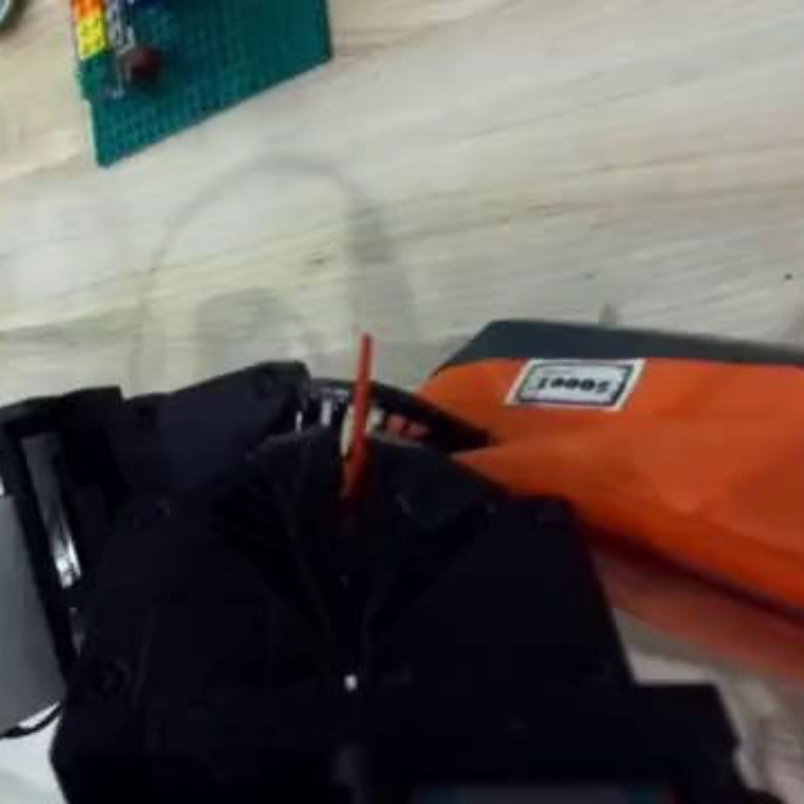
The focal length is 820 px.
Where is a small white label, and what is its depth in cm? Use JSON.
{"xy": [577, 385], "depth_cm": 23.4}
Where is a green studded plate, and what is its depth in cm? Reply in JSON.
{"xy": [211, 45], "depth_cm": 38.6}
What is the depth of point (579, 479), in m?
0.198
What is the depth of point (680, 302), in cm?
26.3
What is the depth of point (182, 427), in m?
0.220
